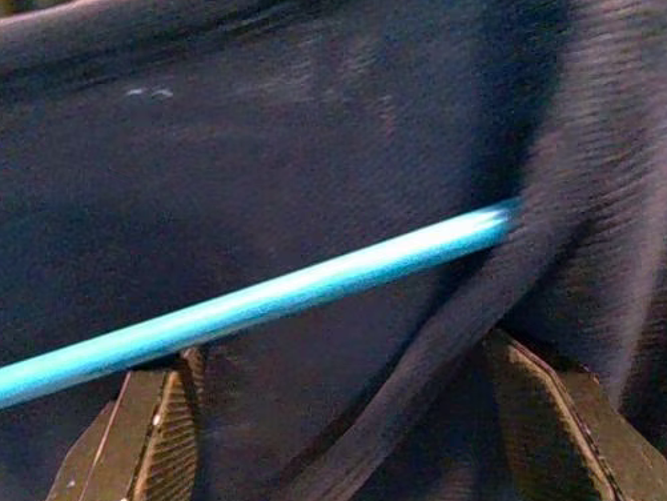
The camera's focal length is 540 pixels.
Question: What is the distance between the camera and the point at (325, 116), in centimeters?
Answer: The point at (325, 116) sits about 9.1 cm away.

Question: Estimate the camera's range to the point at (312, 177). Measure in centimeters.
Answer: It's about 9.4 cm away.

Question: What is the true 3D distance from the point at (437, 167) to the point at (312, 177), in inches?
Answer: About 0.9 in, straight-line.

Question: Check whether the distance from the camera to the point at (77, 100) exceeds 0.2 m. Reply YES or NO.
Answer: NO

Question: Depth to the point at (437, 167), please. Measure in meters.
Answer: 0.093 m.

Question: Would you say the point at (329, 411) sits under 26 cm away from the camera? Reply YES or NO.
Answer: YES

